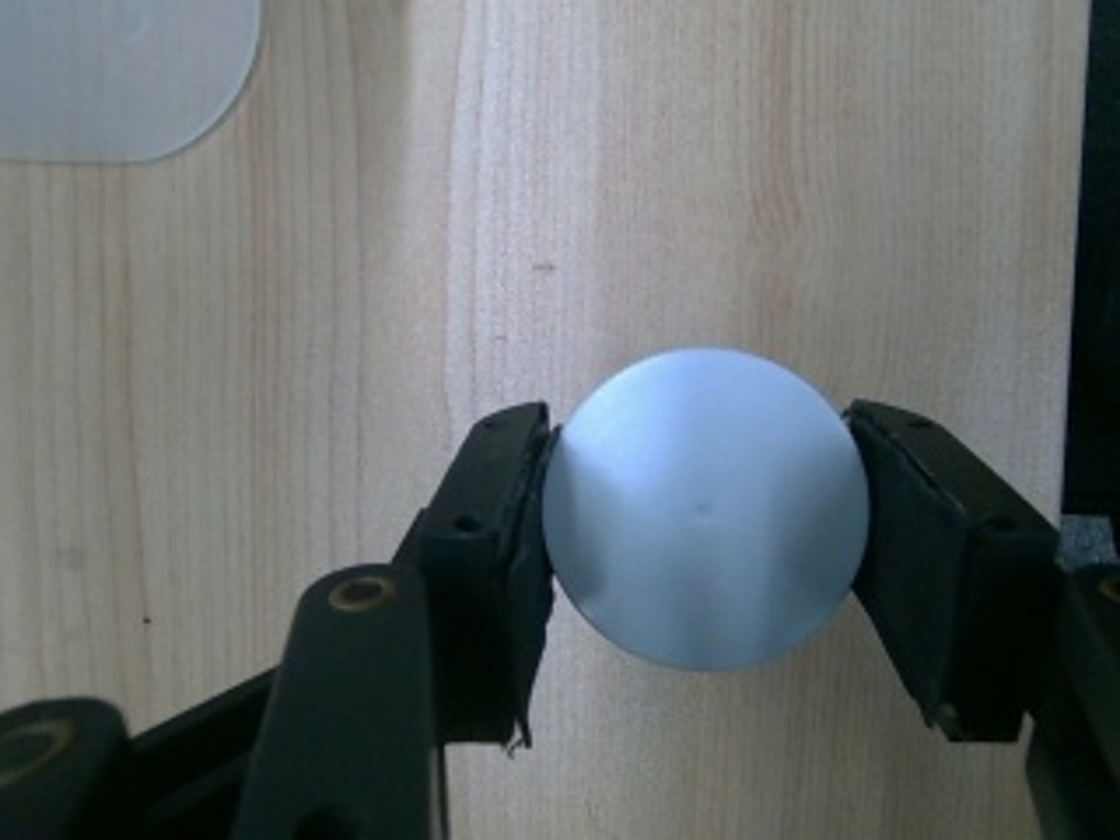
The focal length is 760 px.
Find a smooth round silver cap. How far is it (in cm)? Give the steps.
Position in the image: (705, 491)
Edges: (544, 509), (866, 509)
Span in the image = 866 - 544 = 322 px
Actual span: about 3.5 cm
Distance = focal length * actual span / span in the image = 760 * 3.5 / 322 = 8.3 cm
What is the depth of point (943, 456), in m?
0.082
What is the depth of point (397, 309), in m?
0.149
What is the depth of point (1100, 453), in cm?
28.0
